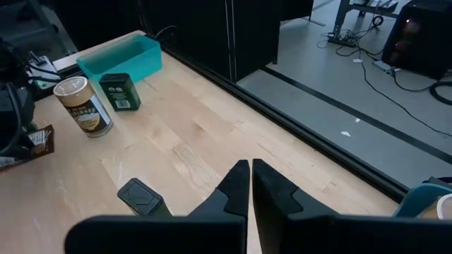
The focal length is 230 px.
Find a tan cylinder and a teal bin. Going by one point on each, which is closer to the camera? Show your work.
Tan cylinder: pixel (74, 92), depth ≈ 40.8 cm
Teal bin: pixel (137, 62), depth ≈ 56.9 cm
Compare the depths: 40.8 < 56.9
Answer: tan cylinder
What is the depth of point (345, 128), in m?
1.50
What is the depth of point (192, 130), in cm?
46.1
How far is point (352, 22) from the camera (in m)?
2.63
